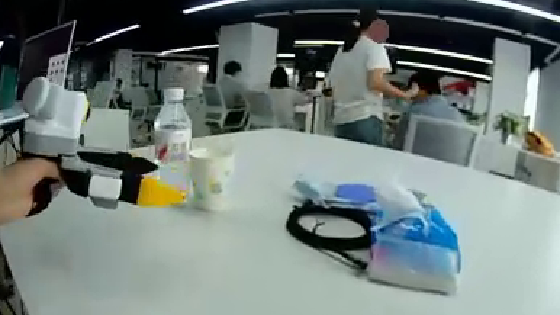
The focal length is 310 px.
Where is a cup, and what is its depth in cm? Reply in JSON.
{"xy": [209, 161], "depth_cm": 43.6}
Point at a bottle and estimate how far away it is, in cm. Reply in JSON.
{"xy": [171, 125], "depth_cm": 46.4}
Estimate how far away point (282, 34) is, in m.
5.318
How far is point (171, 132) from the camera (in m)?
0.466
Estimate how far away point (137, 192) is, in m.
0.298
